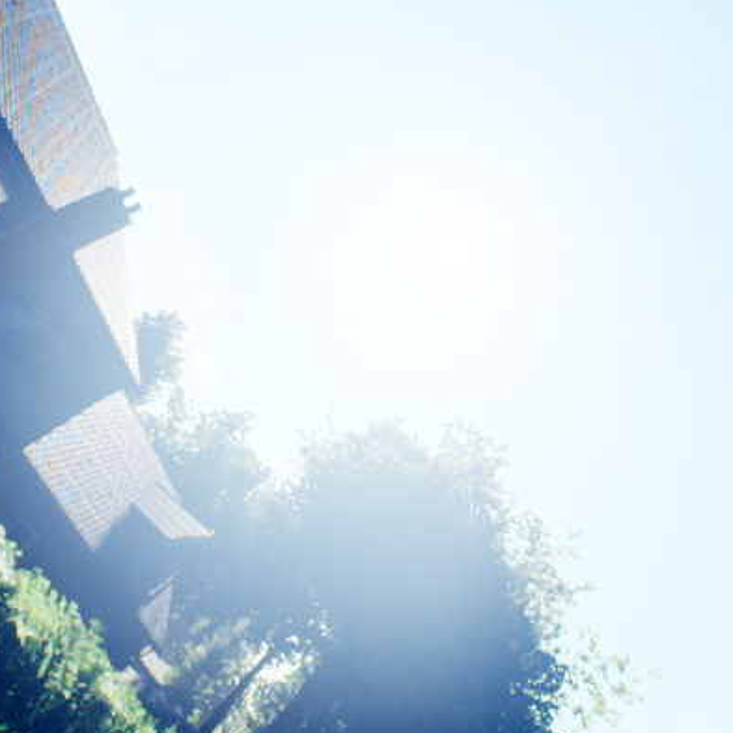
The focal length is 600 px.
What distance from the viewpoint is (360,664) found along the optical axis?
2052 inches

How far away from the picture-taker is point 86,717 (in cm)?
855

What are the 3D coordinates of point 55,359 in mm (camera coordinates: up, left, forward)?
(374, 12075, 23160)

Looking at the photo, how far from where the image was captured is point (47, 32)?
1675 centimetres

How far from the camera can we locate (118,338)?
690 inches

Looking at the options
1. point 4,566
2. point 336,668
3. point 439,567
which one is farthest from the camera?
point 336,668

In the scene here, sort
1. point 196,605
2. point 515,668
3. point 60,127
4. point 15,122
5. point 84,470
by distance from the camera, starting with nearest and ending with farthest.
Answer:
point 15,122, point 60,127, point 84,470, point 515,668, point 196,605

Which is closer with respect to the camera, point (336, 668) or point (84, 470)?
point (84, 470)

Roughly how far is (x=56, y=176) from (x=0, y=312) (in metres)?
10.5

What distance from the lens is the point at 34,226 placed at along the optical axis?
1444 centimetres

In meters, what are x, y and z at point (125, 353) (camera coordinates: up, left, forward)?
(0.46, 7.20, 17.88)

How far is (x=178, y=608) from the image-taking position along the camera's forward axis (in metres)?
77.3

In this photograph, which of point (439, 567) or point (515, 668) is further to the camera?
point (439, 567)

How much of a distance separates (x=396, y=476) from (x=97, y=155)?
30584mm

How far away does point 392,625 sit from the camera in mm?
46402

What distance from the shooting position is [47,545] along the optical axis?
18.3m

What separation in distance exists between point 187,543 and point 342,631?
2842 centimetres

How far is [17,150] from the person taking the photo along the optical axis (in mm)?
13711

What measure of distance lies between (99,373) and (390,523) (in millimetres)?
29546

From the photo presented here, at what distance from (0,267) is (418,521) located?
3528cm

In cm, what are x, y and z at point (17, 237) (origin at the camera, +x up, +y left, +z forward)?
(316, 844, 1423)

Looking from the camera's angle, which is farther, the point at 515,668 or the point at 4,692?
the point at 515,668

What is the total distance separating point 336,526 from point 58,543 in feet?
116
